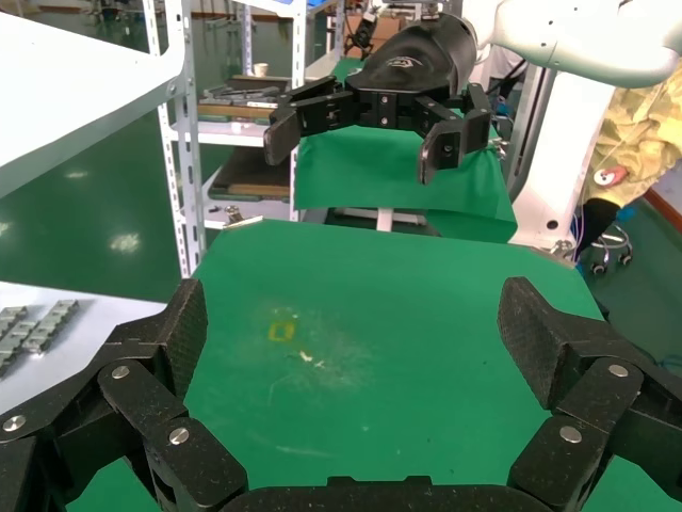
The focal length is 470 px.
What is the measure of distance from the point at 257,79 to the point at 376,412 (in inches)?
64.65

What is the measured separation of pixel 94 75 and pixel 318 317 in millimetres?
379

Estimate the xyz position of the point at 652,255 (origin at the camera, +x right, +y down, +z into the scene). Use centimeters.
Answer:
(164.8, -0.1, 251.8)

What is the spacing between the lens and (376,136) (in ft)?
4.15

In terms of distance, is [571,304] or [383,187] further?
[383,187]

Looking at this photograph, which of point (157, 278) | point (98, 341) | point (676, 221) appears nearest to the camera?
point (98, 341)

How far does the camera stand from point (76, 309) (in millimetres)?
704

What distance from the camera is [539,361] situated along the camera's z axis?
0.13 metres

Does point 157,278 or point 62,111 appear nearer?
point 62,111

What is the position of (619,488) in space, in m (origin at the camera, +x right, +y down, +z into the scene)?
(0.254, 0.212, 0.430)

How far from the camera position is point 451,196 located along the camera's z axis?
130.3cm

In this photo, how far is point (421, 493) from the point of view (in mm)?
72

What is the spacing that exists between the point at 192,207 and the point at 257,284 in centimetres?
14.6

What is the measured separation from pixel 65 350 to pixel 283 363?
1.128ft

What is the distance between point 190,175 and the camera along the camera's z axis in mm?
632

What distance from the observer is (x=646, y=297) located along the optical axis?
2203 millimetres

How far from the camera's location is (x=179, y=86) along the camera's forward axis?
1.803ft

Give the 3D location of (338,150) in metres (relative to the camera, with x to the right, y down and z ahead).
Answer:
(-0.009, -0.293, 1.302)

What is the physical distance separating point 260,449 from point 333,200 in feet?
3.33

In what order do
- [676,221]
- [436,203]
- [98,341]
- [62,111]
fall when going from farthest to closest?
[676,221]
[436,203]
[98,341]
[62,111]

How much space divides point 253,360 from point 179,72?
35.1 centimetres

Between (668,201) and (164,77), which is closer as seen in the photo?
(164,77)

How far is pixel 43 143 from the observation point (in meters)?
0.35
